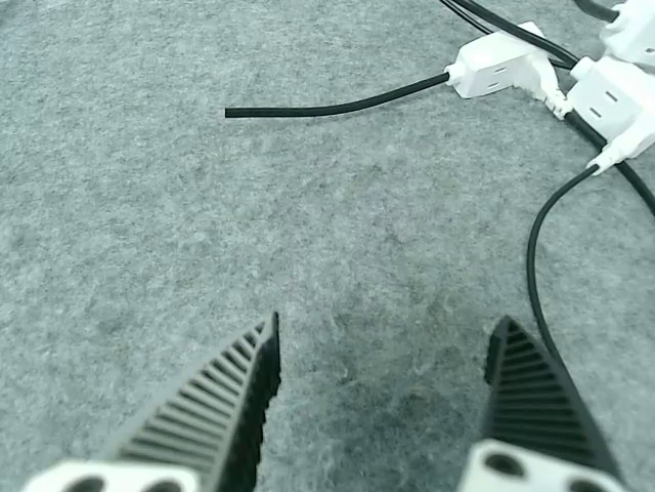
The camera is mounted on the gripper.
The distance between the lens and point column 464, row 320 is 19 centimeters.
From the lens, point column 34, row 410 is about 17 centimeters away.
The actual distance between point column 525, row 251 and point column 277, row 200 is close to 11 centimeters.
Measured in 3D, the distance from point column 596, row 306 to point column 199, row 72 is 22 centimeters.
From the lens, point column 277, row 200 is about 21 centimeters away.
